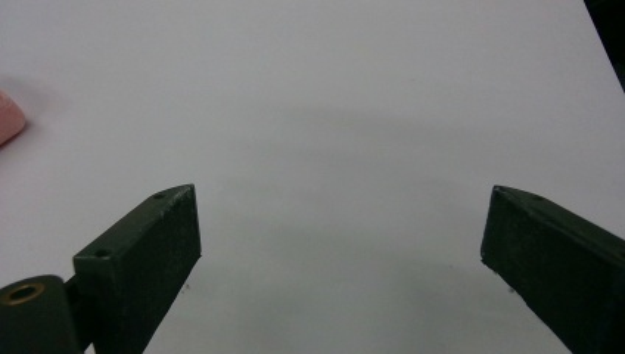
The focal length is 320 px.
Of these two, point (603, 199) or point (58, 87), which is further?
point (58, 87)

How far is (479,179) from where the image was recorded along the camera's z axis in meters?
0.139

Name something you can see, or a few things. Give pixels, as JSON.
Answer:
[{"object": "soap", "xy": [8, 123]}]

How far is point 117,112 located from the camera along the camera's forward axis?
0.164m

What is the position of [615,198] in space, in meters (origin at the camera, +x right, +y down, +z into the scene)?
(0.127, 0.009, 0.133)

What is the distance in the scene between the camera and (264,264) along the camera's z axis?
4.73 inches

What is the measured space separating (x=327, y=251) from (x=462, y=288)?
5.0 cm

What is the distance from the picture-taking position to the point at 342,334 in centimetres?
10.7

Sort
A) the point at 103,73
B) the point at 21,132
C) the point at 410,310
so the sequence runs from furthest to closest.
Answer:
the point at 103,73 > the point at 21,132 > the point at 410,310

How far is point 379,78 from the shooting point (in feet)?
0.573

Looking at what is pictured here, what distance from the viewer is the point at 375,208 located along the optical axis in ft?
0.433

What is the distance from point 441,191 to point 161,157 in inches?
4.97

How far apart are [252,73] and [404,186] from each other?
0.341 feet

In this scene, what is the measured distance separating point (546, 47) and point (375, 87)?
0.359 feet

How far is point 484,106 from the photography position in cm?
16.2

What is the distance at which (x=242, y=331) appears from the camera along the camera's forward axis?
10.8 centimetres

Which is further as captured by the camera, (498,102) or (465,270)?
(498,102)

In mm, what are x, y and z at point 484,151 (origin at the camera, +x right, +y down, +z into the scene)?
(79, -12, 147)
